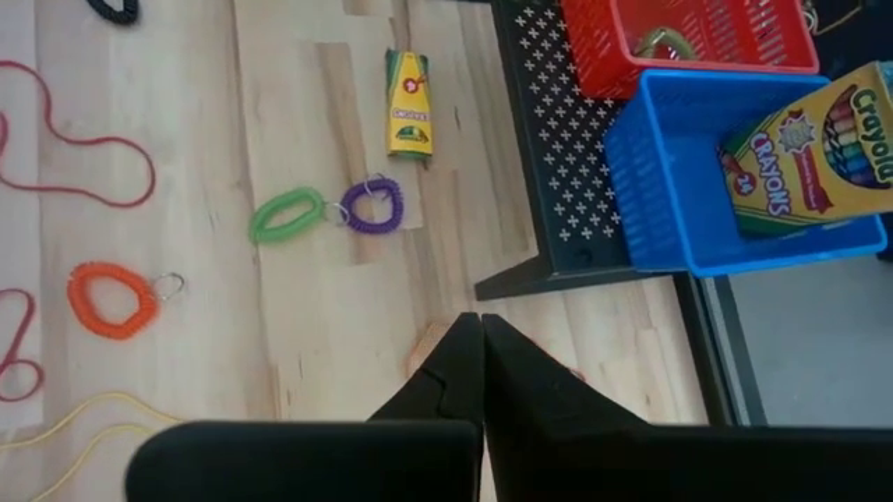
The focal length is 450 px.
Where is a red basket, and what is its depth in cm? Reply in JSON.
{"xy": [745, 34], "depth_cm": 31.5}
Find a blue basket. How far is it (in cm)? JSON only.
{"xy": [689, 106], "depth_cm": 27.7}
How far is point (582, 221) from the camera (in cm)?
27.5
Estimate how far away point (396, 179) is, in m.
0.391
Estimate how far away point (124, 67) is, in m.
0.345
